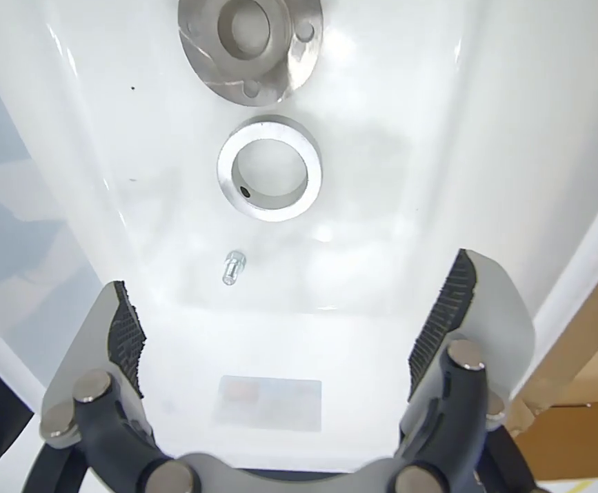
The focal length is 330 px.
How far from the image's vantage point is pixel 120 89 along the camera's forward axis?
15.0cm

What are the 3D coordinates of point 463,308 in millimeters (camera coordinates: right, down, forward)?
(46, 18, 92)

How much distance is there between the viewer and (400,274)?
8.28 inches

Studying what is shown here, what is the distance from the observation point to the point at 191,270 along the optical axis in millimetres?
213

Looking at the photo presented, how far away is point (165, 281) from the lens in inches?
8.64

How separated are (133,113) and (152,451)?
0.480 ft

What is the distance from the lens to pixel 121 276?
0.713ft

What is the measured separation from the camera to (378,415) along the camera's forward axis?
0.32m

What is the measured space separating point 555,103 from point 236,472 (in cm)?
18.9

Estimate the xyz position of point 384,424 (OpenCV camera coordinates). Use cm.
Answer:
(8.5, 18.1, 32.6)

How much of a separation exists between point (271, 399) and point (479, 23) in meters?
0.31

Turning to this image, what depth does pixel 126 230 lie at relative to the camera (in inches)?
7.73

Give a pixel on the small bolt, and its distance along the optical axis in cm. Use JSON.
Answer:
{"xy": [232, 267], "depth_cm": 20.3}

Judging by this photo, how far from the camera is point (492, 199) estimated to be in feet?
0.58

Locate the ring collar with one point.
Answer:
(268, 169)

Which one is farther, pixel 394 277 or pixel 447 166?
pixel 394 277

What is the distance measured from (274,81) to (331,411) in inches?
11.50

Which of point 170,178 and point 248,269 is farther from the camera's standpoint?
point 248,269
